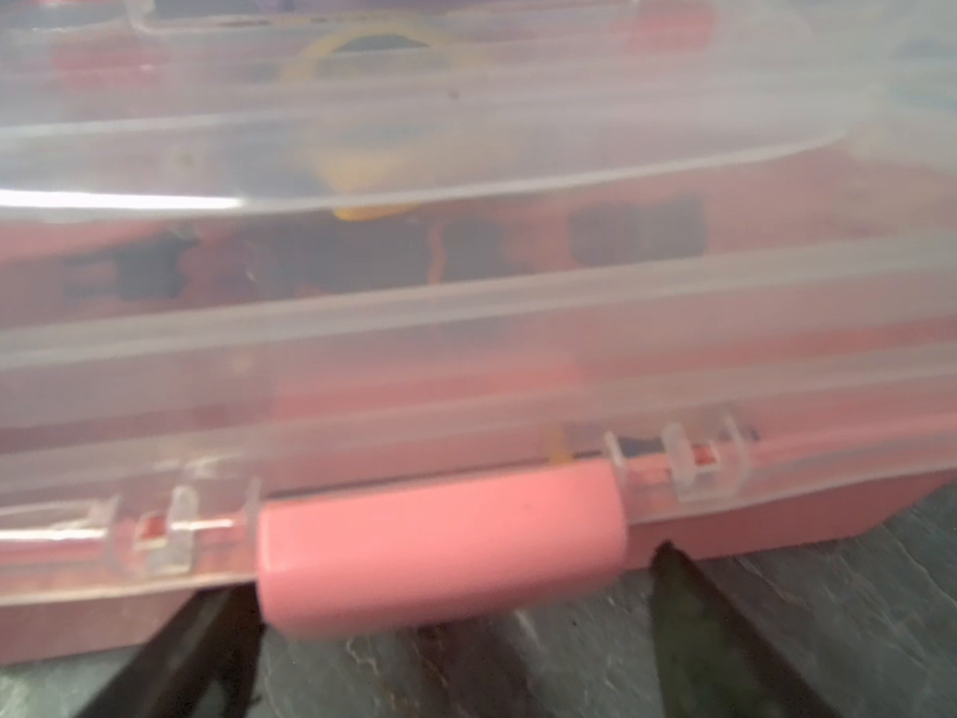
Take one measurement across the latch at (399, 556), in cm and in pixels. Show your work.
Real span ~ 4.9 cm
Opposite edges: (257, 575), (627, 526)
Apparent span = sqrt((627 - 257)**2 + (575 - 526)**2) = 373 px
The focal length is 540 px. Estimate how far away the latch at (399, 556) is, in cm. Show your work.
Depth = focal length * real span / apparent span = 540 * 4.9 / 373 = 7.1 cm
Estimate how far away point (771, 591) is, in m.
0.137
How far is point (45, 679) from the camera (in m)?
0.130
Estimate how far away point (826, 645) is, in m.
0.129
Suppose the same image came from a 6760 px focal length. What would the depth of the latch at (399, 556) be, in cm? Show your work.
Depth = focal length * real span / apparent span = 6760 * 4.9 / 373 = 88.8 cm
